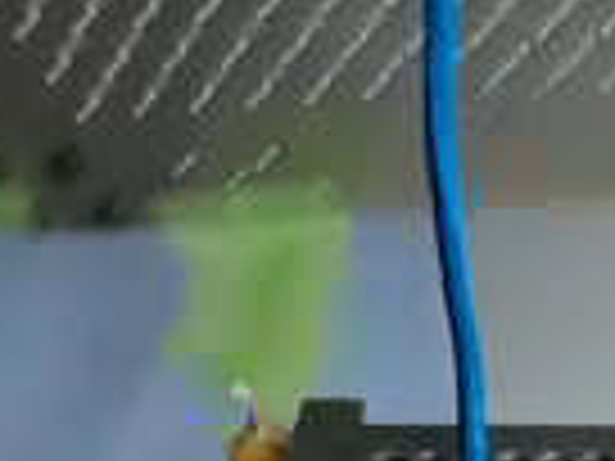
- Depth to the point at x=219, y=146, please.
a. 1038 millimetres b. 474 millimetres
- b. 474 millimetres
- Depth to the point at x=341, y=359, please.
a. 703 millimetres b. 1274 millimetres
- a. 703 millimetres
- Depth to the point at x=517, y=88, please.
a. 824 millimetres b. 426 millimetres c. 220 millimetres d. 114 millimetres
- b. 426 millimetres
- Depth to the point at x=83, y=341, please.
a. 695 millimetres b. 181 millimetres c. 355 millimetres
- a. 695 millimetres
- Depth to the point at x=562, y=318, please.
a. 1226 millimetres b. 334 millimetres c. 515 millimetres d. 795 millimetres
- d. 795 millimetres
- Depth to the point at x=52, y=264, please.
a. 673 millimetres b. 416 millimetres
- a. 673 millimetres
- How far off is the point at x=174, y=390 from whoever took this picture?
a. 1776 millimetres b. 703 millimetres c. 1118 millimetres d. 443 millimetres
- b. 703 millimetres
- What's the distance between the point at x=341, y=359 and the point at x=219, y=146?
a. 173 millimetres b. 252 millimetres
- b. 252 millimetres
